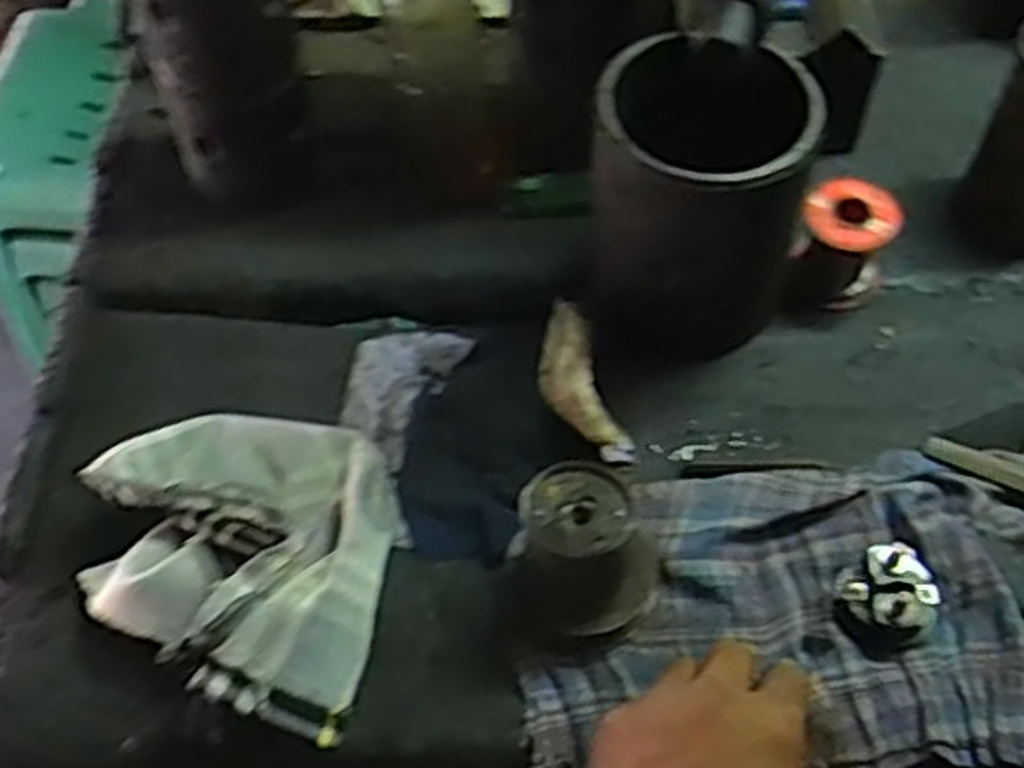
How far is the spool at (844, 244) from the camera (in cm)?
61.6
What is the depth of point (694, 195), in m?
0.52
